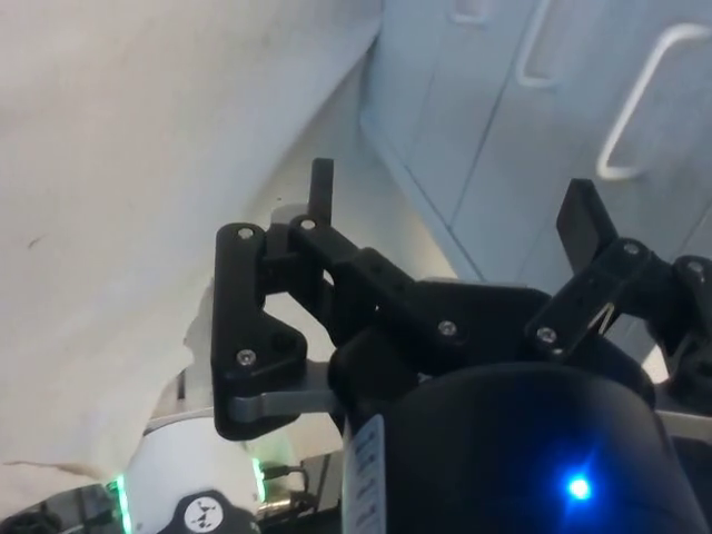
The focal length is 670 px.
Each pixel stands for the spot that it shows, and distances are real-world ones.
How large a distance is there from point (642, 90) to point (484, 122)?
0.405ft

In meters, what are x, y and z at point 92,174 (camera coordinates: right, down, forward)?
(-0.205, -0.081, 0.527)

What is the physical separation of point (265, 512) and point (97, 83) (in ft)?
1.787

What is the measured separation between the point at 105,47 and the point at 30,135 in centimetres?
8.7

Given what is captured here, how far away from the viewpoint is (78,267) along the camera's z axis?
0.580 m

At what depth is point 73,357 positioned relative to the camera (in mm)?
646

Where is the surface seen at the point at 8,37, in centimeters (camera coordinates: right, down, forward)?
(-22.7, -15.7, 44.1)

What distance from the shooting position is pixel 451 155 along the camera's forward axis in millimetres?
443

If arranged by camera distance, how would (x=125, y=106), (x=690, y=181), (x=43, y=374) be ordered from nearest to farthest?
(x=690, y=181) → (x=125, y=106) → (x=43, y=374)

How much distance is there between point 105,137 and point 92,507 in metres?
0.486

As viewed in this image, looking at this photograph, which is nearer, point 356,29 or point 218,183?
point 356,29

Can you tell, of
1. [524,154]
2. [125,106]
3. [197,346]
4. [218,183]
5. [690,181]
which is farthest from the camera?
[197,346]

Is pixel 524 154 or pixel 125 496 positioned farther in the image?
pixel 125 496

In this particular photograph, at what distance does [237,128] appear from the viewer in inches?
21.12

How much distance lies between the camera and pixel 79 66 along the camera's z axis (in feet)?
1.539

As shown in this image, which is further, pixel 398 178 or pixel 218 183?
pixel 218 183

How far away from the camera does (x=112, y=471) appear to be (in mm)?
740

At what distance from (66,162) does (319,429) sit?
0.505m

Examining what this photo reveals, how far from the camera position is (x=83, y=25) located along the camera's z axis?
45.2 centimetres

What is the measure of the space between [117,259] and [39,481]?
0.324 meters

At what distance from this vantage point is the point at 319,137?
1.881 ft

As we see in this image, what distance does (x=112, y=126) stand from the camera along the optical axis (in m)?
0.507

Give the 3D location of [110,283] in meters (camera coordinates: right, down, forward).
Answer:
(-0.219, 0.004, 0.602)
